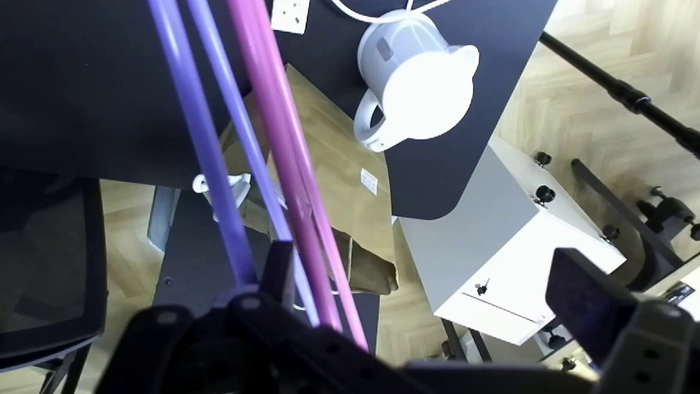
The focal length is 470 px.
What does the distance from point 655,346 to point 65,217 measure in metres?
0.976

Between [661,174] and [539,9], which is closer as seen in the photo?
[539,9]

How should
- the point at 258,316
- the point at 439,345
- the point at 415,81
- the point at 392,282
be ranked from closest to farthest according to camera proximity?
the point at 258,316 < the point at 415,81 < the point at 392,282 < the point at 439,345

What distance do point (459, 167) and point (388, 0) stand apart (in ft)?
1.144

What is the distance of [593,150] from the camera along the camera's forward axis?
75.72 inches

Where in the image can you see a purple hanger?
[203,121]

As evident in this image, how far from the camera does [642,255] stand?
2.122 m

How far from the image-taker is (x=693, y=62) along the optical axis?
1761mm

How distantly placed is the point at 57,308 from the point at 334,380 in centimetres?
85.2

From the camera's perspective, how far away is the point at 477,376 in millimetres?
94

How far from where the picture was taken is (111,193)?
170.9 cm

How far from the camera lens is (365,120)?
28.70 inches

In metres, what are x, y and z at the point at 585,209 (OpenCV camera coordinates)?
(1.016, 0.055, 2.074)

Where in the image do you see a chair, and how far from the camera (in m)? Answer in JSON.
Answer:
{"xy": [11, 251], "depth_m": 0.834}

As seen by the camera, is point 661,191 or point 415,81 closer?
point 415,81

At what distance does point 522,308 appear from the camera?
1.551 meters

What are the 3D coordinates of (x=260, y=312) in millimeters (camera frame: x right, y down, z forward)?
(-21, 27, 111)

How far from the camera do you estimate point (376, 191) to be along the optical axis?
72.8 centimetres

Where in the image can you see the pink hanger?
[280,115]

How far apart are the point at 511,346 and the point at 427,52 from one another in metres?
1.844
